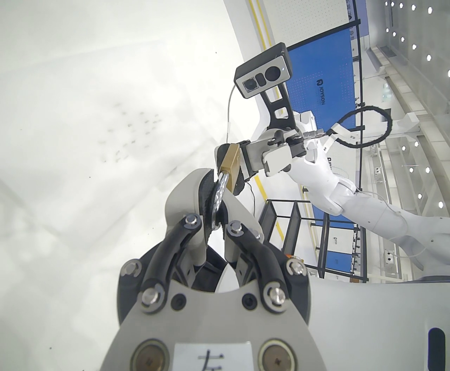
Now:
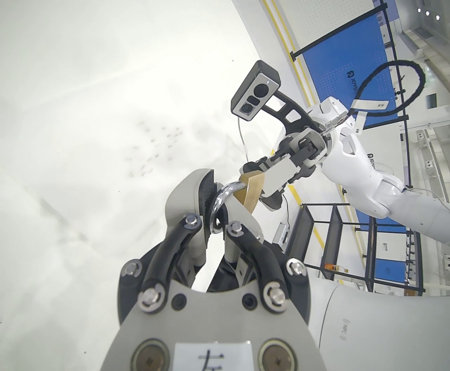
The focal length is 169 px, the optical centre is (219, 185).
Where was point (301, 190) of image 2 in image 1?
[267, 187]
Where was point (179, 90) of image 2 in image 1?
[160, 74]
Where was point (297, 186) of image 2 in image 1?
[265, 182]
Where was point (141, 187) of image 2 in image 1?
[114, 174]
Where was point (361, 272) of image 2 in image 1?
[314, 262]
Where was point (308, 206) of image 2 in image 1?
[273, 202]
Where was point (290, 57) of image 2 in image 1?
hidden
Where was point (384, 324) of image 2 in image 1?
[335, 306]
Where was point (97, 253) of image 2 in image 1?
[63, 243]
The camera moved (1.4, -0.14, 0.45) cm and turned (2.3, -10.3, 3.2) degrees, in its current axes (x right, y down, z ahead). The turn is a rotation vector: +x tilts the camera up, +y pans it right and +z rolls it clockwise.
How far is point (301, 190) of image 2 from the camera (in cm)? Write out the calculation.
Match in image 1: (267, 187)
Lens distortion: small
Without the rotation = (267, 187) rotated by (-2.3, 10.3, -3.2) degrees = (302, 190)
Parallax in x = 302 - 301 = 1 px, too small to triangulate
Depth ≈ 227.2 cm
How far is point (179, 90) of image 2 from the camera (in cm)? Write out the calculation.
Match in image 1: (160, 74)
Lens distortion: small
Without the rotation = (160, 74) rotated by (-2.3, 10.3, -3.2) degrees = (188, 91)
Parallax in x = 188 - 179 = 9 px, too small to triangulate
Depth ≈ 31.3 cm
